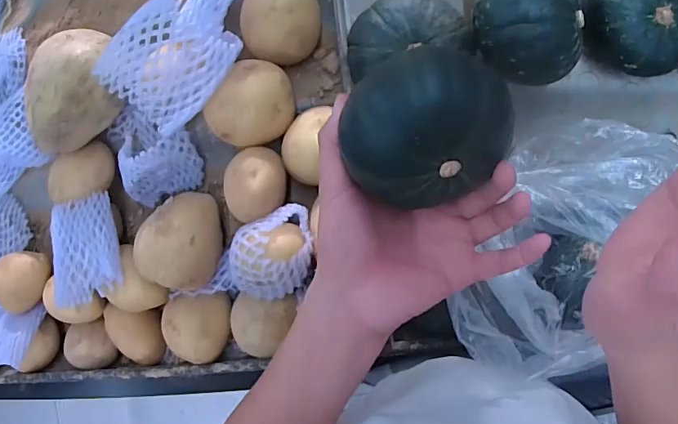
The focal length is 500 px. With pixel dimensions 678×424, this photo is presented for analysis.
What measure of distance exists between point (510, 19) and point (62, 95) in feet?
1.135

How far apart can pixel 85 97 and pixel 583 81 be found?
1.385ft

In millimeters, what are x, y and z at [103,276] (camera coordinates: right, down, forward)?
(-209, 47, 404)

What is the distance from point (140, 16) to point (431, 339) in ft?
1.156

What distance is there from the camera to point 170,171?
442 millimetres

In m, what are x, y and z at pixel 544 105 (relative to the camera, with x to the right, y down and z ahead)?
(0.173, -0.097, 0.405)

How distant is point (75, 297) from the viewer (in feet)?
1.303

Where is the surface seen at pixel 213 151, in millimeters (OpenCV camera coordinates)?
(-121, -58, 468)

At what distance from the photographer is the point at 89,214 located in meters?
0.416

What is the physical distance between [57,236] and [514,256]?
1.288ft

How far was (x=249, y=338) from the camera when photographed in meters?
0.422

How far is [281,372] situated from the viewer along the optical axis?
0.993 feet

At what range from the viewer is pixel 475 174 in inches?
9.75

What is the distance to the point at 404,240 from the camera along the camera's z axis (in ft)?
0.947

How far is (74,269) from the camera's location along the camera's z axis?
40.9 centimetres

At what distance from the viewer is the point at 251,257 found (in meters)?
0.380
